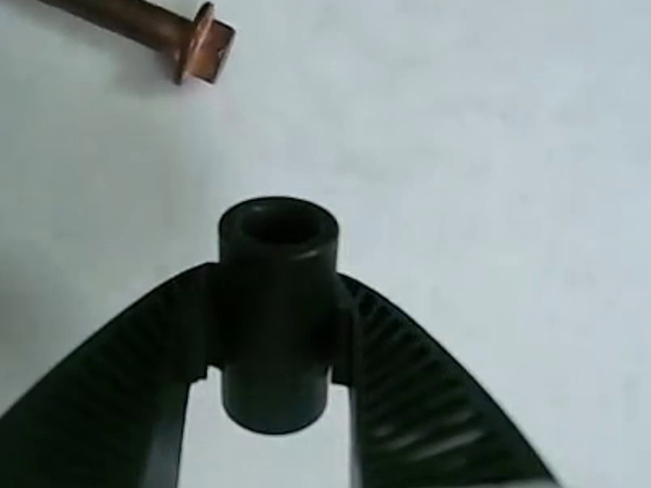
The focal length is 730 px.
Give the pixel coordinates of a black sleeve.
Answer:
(280, 245)

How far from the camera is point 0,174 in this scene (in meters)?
0.160

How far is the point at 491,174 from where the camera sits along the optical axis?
0.653 feet

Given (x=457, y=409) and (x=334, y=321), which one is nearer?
(x=457, y=409)

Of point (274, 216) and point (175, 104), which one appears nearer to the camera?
point (274, 216)

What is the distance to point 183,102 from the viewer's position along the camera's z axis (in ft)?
0.573

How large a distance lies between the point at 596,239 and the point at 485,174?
0.038m

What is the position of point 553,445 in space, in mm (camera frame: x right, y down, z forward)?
(58, 51, 194)

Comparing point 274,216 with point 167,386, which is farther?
point 274,216

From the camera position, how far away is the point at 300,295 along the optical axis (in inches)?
4.65

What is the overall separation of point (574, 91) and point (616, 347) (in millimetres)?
73

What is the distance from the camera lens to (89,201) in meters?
0.165

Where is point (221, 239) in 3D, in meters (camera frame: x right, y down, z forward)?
(-0.017, -0.001, 0.120)

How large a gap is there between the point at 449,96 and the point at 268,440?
0.331ft

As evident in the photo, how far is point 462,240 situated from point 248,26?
7.9 centimetres

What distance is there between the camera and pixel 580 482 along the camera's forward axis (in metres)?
0.194

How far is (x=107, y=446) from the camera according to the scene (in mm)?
89

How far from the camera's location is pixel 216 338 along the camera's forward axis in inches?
5.03
